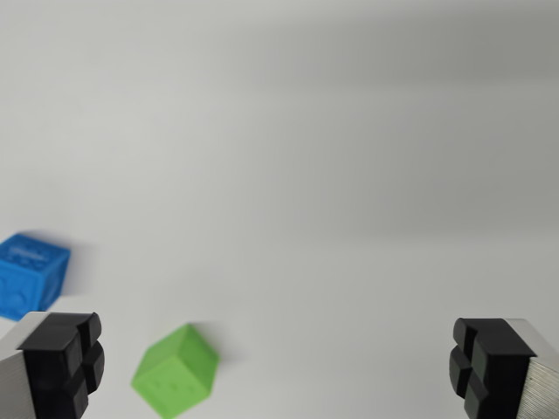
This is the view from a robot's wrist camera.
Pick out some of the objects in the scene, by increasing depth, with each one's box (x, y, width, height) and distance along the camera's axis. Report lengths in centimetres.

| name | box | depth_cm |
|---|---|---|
| blue cube | [0, 234, 70, 86] | 37.8 |
| green cube | [132, 325, 87, 94] | 40.7 |

